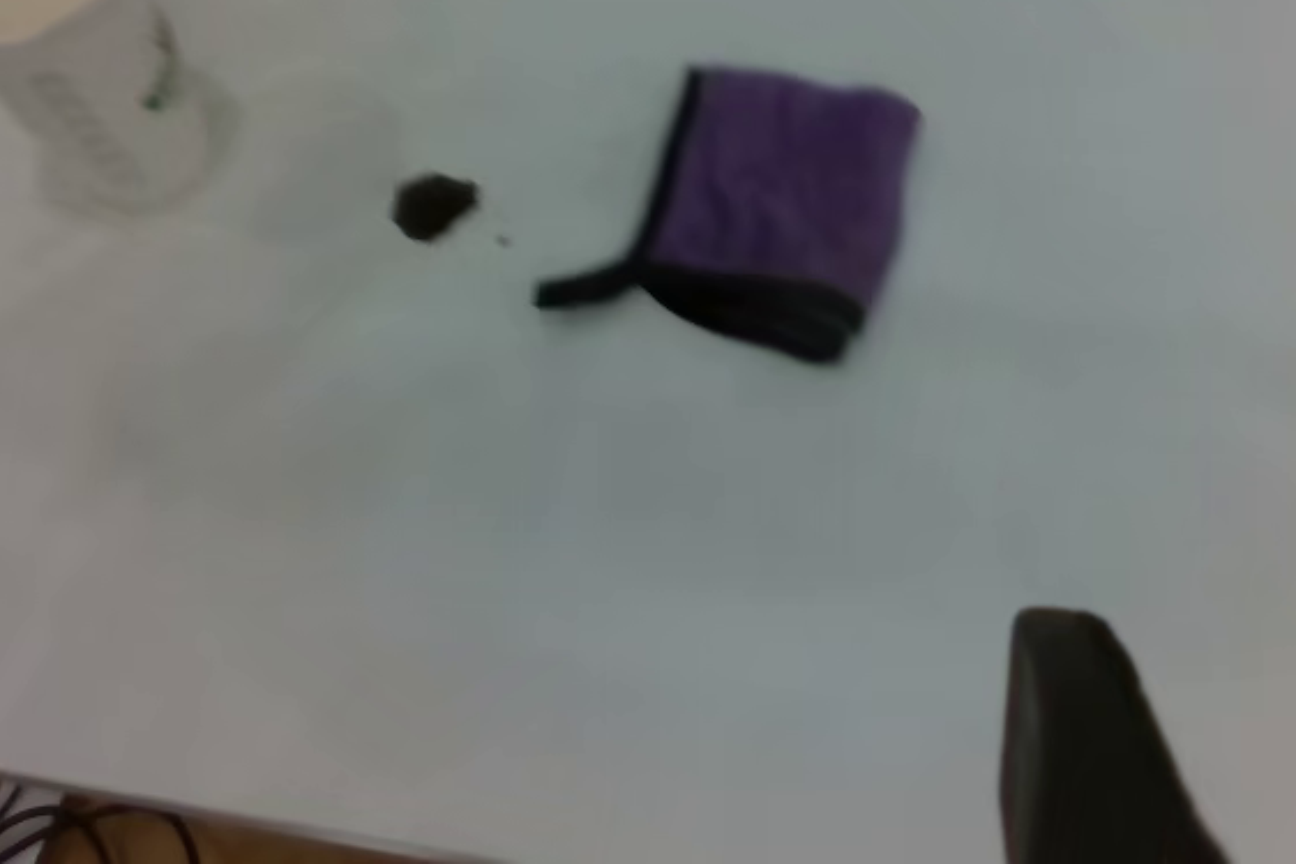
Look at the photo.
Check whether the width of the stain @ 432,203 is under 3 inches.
yes

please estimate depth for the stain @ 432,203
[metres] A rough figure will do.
Estimated at 0.62 metres.

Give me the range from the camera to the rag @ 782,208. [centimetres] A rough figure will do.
Around 59 centimetres.

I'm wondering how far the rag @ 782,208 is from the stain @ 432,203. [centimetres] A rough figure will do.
They're about 16 centimetres apart.

